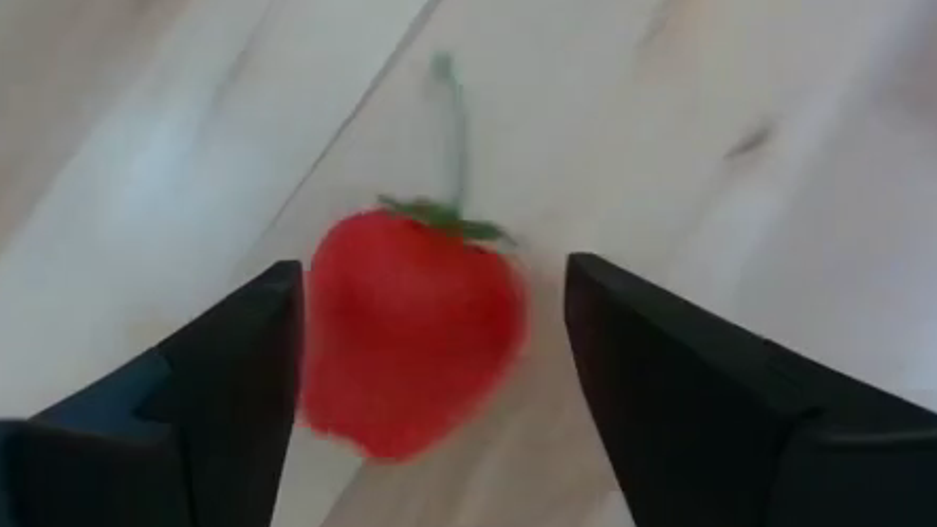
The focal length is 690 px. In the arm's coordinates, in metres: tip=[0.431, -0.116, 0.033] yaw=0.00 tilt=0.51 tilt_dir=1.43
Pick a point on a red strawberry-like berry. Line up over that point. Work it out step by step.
Red strawberry-like berry: pixel (411, 324)
Going straight down, the gripper lands at: (414, 285)
Gap right in the picture ~ -0.001 m
Gap up in the picture ~ -0.008 m
Picture right, in the arm's axes = (cos(yaw), sin(yaw)) = (cos(0.00), sin(0.00)) = (1.000, 0.000)
Picture up, in the arm's axes = (-sin(yaw), cos(yaw)) = (0.000, 1.000)
Move = gap right * picture right + gap up * picture up = -0.001 * (1.000, 0.000) + (-0.008) * (0.000, 1.000) = (-0.001, -0.008) m
Goal = tip + move = (0.431, -0.116) + (-0.001, -0.008) = (0.430, -0.124) m
Distance to move = sqrt((-0.001)**2 + (-0.008)**2) = 0.008 m
Lined up before moving (within 0.02 m)? 0.008 < 0.02, so yes
